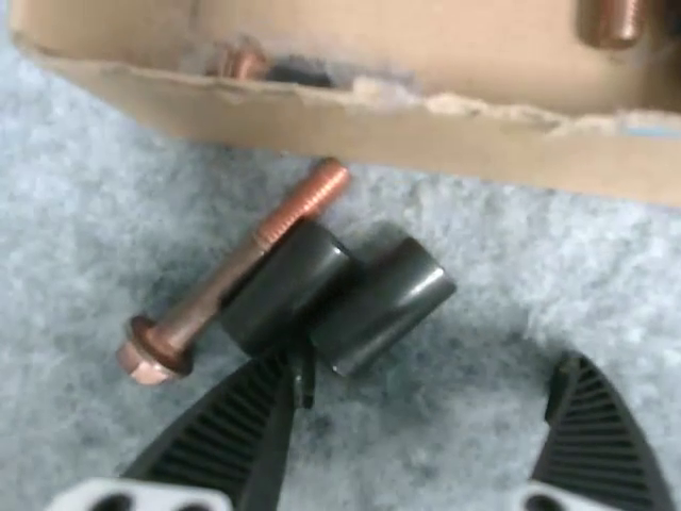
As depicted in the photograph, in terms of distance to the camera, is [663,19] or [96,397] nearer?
[663,19]

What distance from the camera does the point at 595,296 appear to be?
11.4cm

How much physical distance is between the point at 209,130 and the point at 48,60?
37 millimetres

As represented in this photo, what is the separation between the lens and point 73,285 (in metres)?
0.139

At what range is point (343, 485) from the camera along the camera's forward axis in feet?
0.391

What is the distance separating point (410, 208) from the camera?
123 mm

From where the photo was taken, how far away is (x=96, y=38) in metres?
0.108

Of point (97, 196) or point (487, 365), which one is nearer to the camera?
point (487, 365)

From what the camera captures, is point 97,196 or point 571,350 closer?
point 571,350

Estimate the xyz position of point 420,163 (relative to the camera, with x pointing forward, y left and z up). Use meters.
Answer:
(0.116, -0.016, 0.022)

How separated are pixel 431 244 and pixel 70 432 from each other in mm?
113

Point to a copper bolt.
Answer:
(229, 279)

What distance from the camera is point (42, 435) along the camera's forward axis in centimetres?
13.6

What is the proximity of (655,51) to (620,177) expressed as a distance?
0.042 metres

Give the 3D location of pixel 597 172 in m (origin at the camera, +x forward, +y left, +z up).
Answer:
(0.097, -0.049, 0.017)

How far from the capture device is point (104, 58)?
0.111 metres

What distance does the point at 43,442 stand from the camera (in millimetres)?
136
